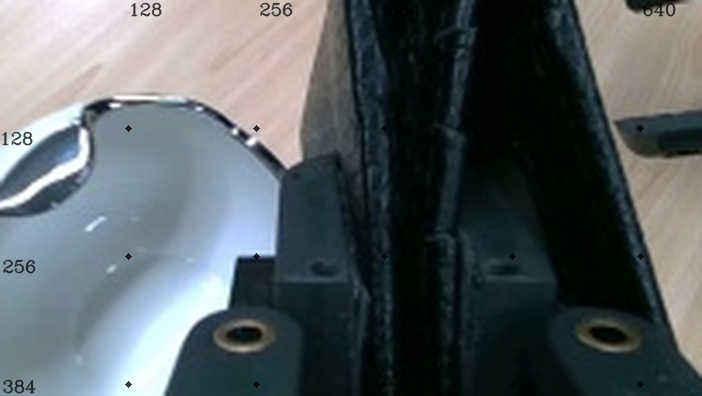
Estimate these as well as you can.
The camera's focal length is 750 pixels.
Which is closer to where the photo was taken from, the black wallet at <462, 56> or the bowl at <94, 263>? The black wallet.
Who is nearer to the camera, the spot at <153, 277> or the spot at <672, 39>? The spot at <153, 277>.
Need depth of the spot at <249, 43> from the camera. About 41.8 centimeters.
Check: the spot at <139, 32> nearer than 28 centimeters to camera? Nope.
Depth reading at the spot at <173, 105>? About 27.2 centimeters.
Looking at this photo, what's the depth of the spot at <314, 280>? About 7.6 centimeters.
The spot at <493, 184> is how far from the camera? About 9.5 centimeters.
